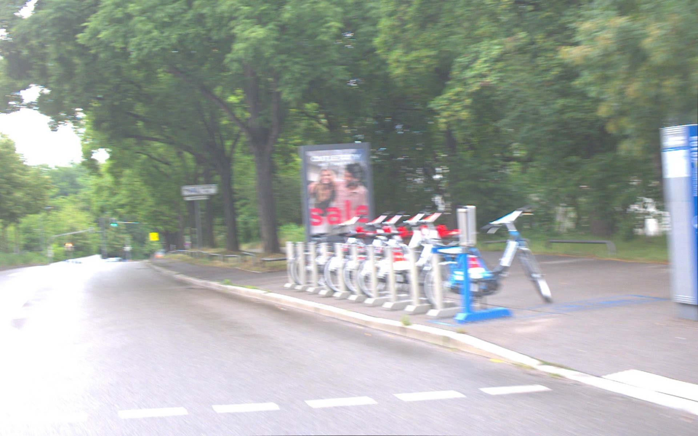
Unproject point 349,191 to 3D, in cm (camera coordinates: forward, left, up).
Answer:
(2509, -7, 44)

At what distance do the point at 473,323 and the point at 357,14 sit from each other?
48.5ft

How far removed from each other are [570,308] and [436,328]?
1751mm

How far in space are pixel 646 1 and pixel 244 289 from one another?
9227 millimetres

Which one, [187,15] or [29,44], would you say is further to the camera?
[29,44]

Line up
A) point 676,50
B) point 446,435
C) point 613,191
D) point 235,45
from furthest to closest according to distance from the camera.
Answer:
point 235,45, point 613,191, point 676,50, point 446,435

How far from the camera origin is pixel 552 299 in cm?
1437

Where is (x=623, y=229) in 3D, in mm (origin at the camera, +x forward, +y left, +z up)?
(25316, -5625, -320)

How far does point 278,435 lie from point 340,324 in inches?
288

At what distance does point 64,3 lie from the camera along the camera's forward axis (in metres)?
28.4

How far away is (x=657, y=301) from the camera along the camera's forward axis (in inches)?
556

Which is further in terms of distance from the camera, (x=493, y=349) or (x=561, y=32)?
(x=561, y=32)

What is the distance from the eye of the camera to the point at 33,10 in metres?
29.1

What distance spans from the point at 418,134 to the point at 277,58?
14724 millimetres

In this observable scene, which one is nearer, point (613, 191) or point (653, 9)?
point (653, 9)

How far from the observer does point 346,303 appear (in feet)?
56.8

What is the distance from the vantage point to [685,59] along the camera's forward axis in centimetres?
1665

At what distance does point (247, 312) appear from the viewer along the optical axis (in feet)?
59.4

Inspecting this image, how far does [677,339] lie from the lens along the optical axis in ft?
37.1

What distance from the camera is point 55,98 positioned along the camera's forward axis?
4603 cm

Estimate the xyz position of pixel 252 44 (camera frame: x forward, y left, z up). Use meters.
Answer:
(24.05, 1.82, 3.25)

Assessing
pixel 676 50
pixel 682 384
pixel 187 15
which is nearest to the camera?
pixel 682 384

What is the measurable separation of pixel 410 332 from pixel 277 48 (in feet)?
37.5
